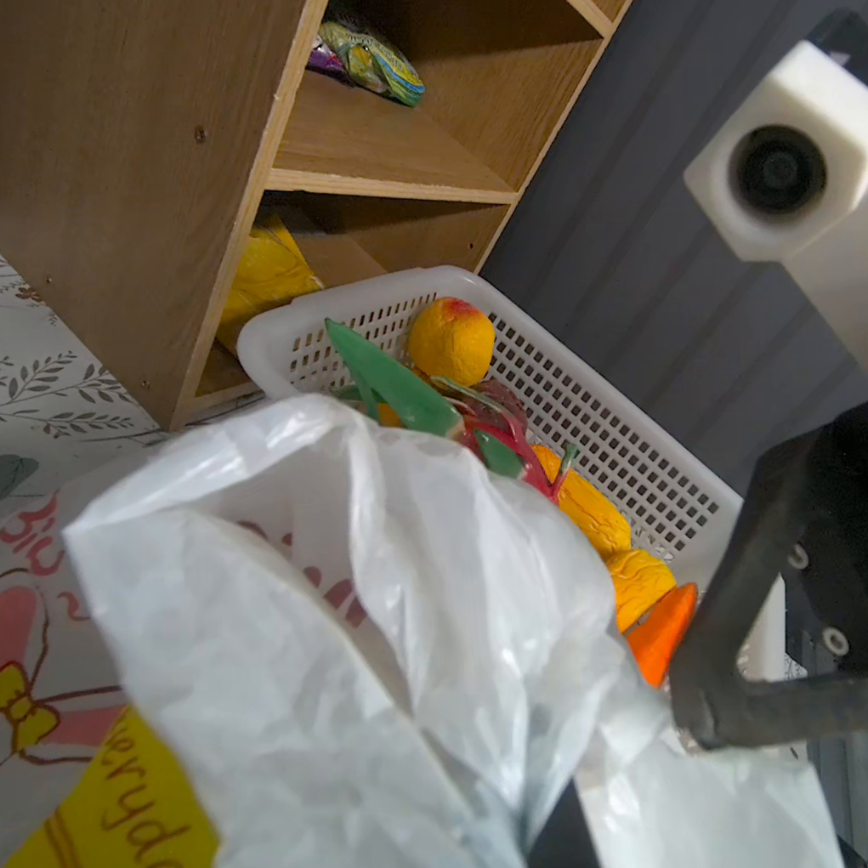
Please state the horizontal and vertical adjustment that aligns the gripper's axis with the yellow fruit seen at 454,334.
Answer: 1.7 in left; 2.1 in down.
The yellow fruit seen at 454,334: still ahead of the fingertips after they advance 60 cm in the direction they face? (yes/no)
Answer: No.
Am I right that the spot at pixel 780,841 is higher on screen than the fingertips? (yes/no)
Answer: No.
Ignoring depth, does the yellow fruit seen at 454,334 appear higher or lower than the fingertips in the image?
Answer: Higher.
